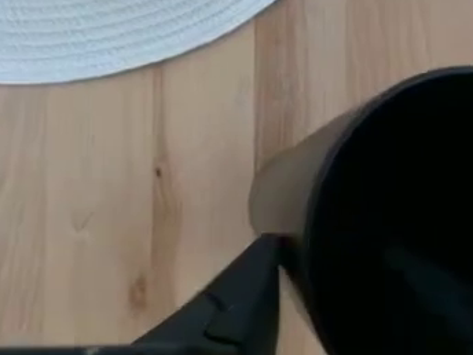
sideways offset the black cup vs gripper
4.7 centimeters right
How far to go forward till I'm level with the black cup?
4.4 centimeters
